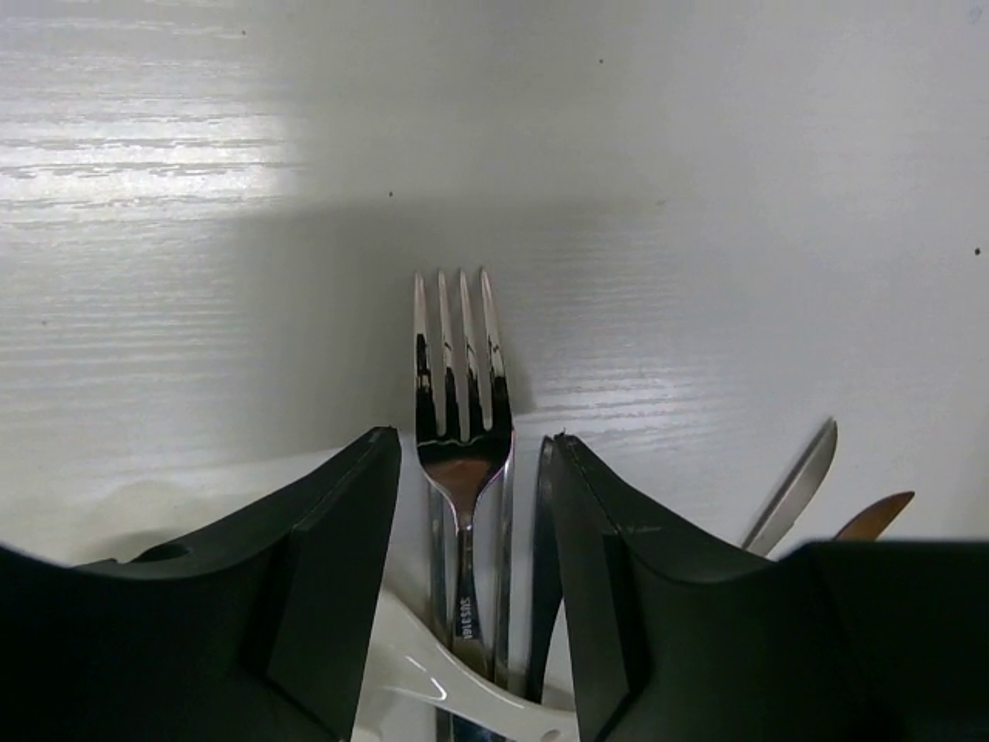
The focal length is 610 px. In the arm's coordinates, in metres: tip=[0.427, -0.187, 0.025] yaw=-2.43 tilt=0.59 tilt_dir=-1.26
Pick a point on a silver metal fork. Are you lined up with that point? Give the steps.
Silver metal fork: pixel (464, 461)
Where the gripper would land: (469, 444)
Error right in the picture ~ -0.002 m
Error up in the picture ~ -0.004 m
Picture right, in the arm's axes = (cos(yaw), sin(yaw)) = (cos(-2.43), sin(-2.43)) = (-0.757, -0.653)
Picture up, in the arm's axes = (-sin(yaw), cos(yaw)) = (0.653, -0.757)
Move = error right * picture right + error up * picture up = -0.002 * (-0.757, -0.653) + (-0.004) * (0.653, -0.757) = (-0.001, 0.004) m
Goal = tip + move = (0.427, -0.187) + (-0.001, 0.004) = (0.426, -0.183) m
Length of the move = sqrt((-0.001)**2 + 0.004**2) = 0.004 m
Lined up (within 0.02 m)? 0.004 < 0.02, so yes
